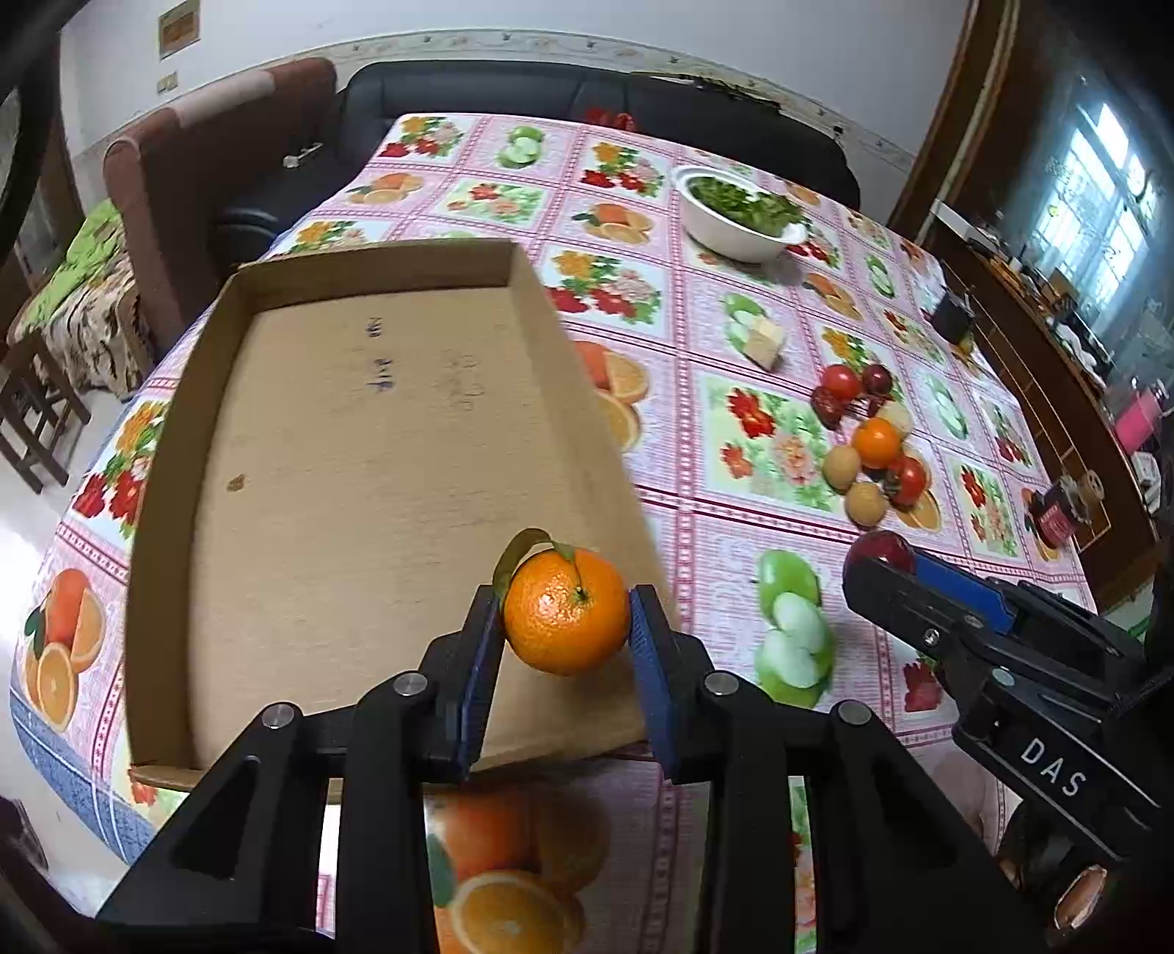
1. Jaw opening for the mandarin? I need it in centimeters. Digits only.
3.7
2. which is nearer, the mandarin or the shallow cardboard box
mandarin
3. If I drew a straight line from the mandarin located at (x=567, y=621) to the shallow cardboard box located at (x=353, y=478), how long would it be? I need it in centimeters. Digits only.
14.0
